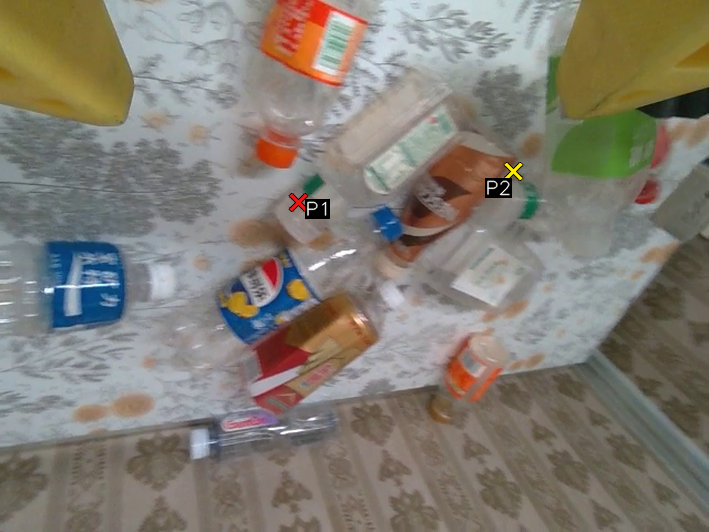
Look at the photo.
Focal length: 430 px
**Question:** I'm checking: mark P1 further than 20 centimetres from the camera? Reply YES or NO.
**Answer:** YES.

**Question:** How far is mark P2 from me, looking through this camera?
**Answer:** 45.2 centimetres.

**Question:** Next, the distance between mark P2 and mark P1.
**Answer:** 24.3 centimetres.

